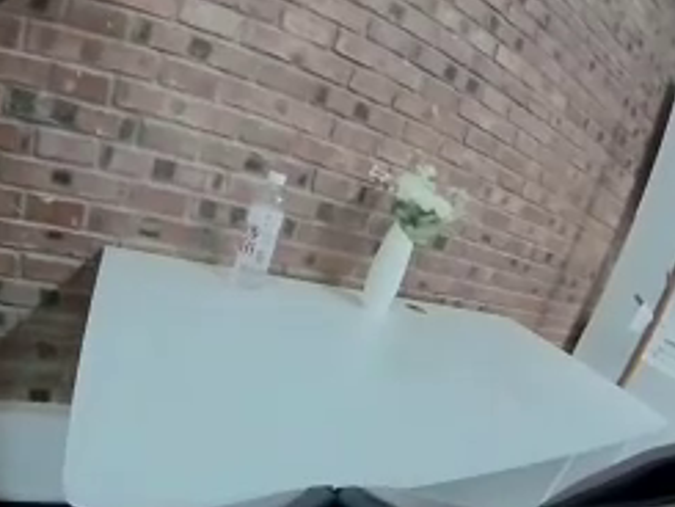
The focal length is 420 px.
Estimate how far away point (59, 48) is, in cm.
57.0
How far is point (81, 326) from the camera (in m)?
0.77
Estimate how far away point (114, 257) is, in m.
0.70
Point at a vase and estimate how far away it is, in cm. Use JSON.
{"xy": [392, 257], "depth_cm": 86.3}
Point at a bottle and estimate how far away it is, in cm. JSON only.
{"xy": [263, 219], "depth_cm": 72.9}
